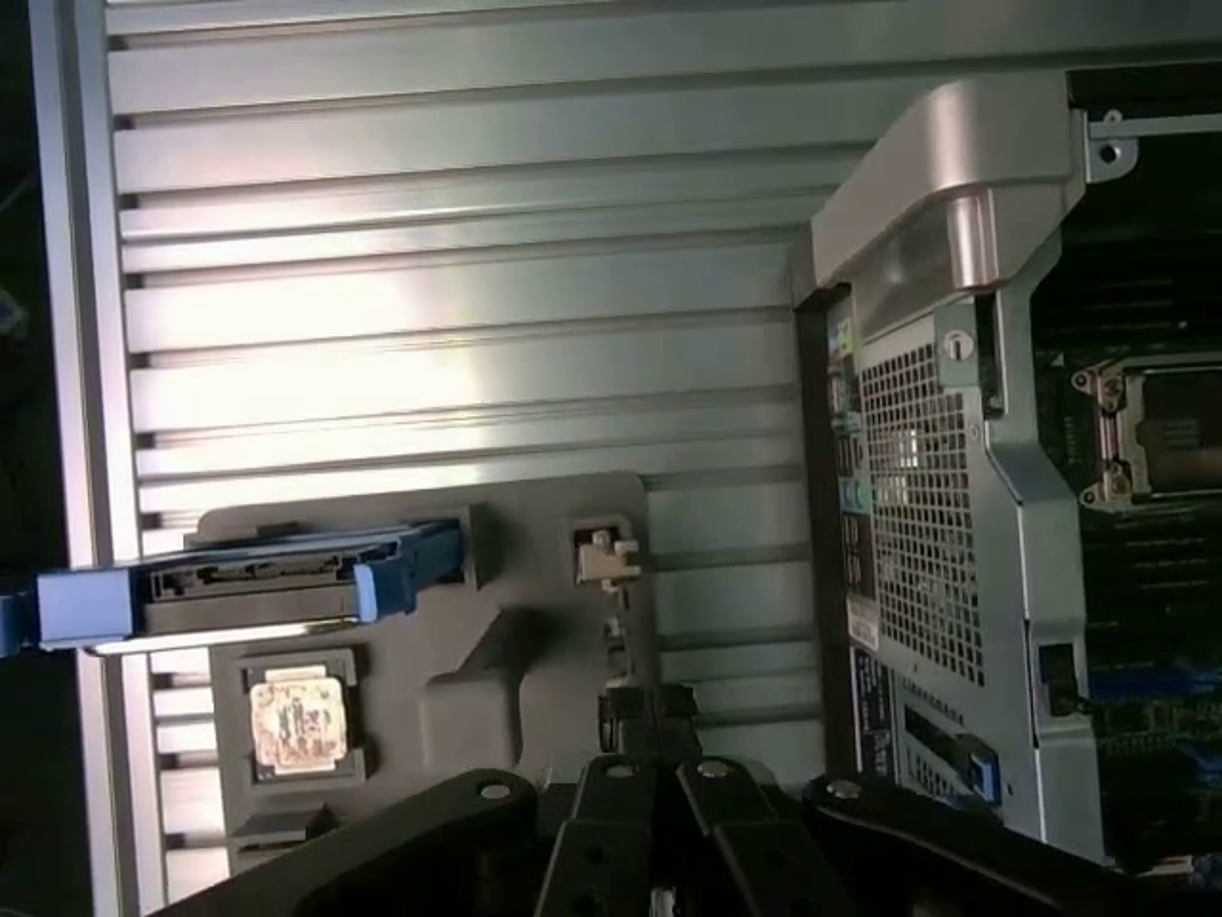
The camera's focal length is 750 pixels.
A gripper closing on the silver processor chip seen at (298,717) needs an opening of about 4 centimeters.
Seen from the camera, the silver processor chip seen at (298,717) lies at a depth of 35 centimeters.
